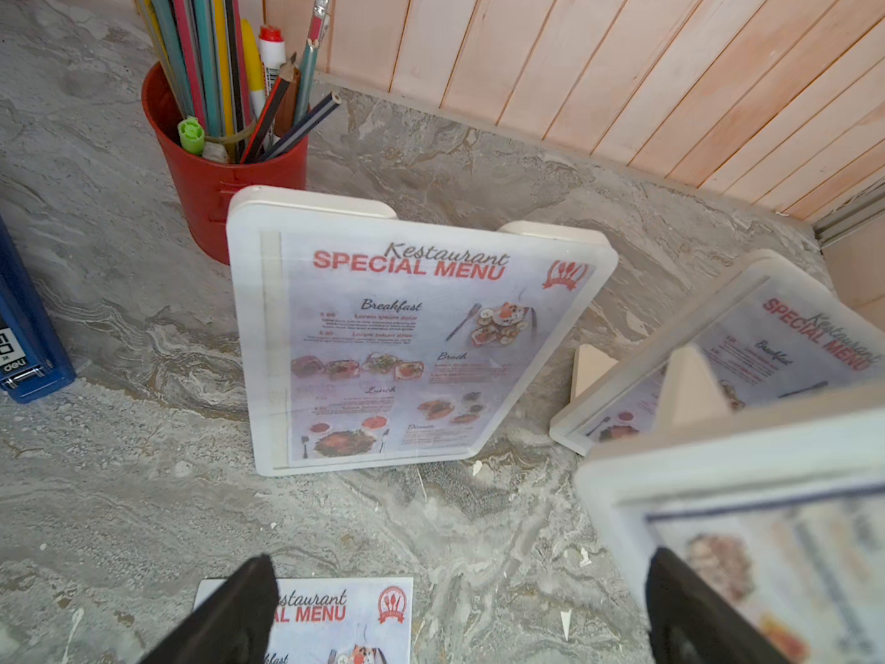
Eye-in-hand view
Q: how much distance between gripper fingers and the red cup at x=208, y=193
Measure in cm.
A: 26.7 centimeters
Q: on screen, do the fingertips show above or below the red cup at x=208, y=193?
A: below
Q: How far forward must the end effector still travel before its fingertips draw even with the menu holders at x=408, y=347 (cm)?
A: 12.7 centimeters
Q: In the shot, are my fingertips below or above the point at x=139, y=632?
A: above
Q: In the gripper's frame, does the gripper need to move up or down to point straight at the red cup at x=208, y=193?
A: up
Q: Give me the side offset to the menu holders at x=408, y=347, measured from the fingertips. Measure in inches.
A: left: 1.0 inches
